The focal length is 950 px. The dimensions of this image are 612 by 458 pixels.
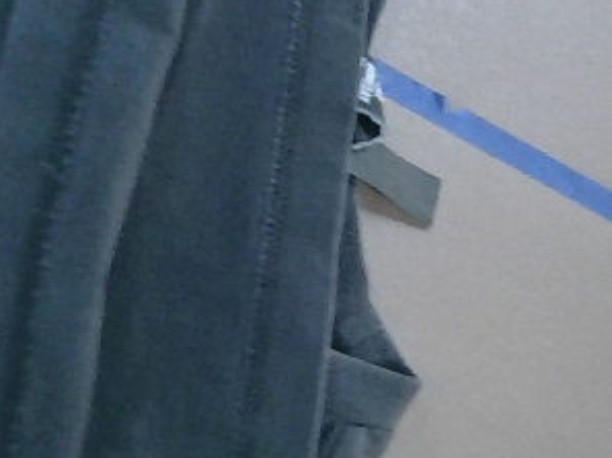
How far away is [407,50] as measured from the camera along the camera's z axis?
0.29 m

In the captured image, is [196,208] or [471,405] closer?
[196,208]

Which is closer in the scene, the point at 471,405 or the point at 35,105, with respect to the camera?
the point at 35,105

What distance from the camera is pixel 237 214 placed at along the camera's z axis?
0.815ft

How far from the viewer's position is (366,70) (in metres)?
0.27

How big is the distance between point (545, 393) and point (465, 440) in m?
0.03

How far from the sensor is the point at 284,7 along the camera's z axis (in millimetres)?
268

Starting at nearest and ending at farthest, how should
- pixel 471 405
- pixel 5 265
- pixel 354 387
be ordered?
pixel 5 265
pixel 354 387
pixel 471 405

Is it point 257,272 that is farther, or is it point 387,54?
point 387,54

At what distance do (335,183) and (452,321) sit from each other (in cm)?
5.5

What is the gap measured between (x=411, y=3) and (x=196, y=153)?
0.09 meters

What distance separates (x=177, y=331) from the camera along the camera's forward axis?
0.770ft

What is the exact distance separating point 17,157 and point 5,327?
0.04m

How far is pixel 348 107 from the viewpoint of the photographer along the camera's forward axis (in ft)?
0.87

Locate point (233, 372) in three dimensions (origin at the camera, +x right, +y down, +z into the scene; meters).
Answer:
(-0.018, 0.036, 0.236)

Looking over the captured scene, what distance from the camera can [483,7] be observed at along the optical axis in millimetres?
308

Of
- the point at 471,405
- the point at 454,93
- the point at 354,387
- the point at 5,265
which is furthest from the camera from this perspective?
the point at 454,93

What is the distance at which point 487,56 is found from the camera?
304 mm

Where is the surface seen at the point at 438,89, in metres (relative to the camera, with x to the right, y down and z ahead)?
(0.040, -0.042, 0.293)

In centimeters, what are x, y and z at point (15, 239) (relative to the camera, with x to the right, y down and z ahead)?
(-6.9, 0.2, 22.4)

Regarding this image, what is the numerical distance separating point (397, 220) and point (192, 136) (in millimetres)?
66

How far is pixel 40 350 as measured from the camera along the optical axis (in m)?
0.22

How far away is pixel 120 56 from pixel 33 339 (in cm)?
7.6
